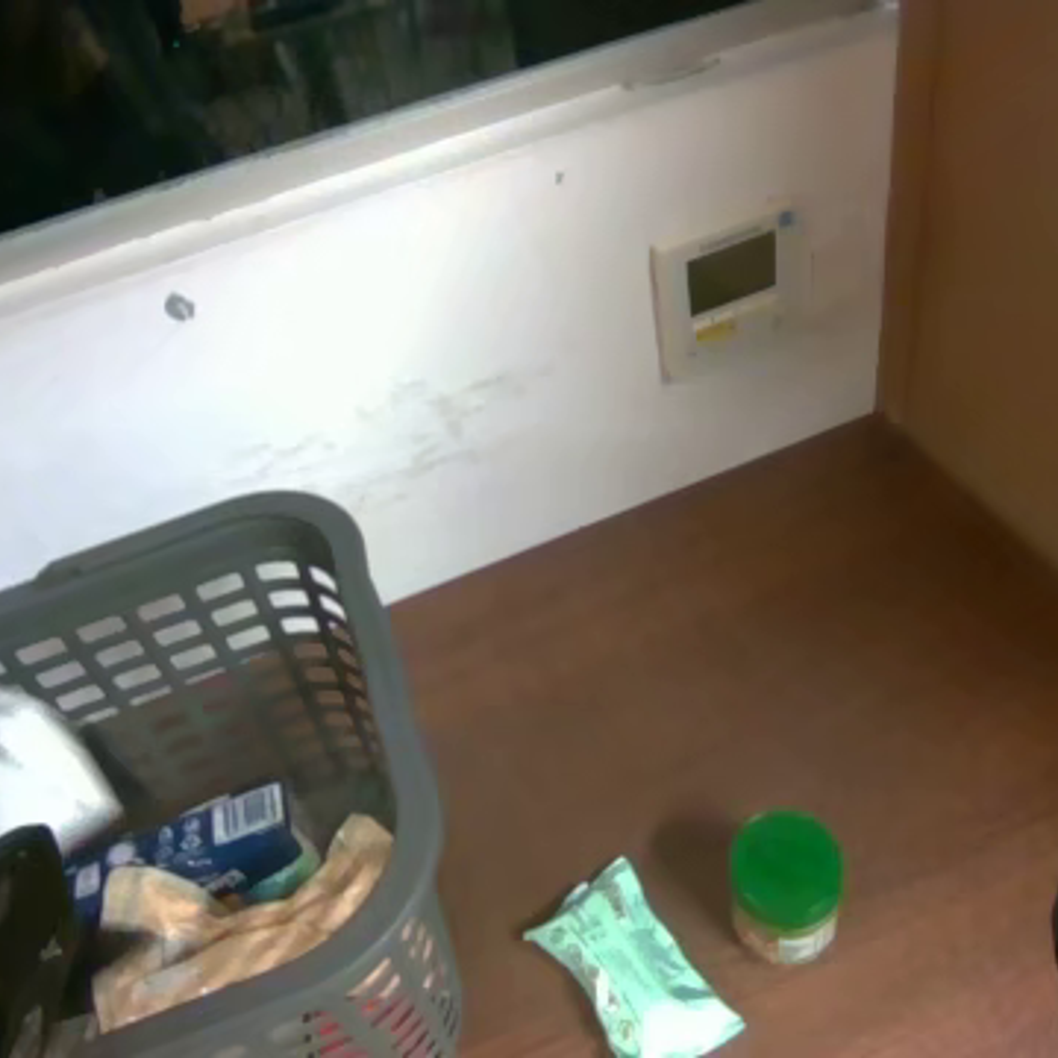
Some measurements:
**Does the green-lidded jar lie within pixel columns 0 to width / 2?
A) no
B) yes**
A

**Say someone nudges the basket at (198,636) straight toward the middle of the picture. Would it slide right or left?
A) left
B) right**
B

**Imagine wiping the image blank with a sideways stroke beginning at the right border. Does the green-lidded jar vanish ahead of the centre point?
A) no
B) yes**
B

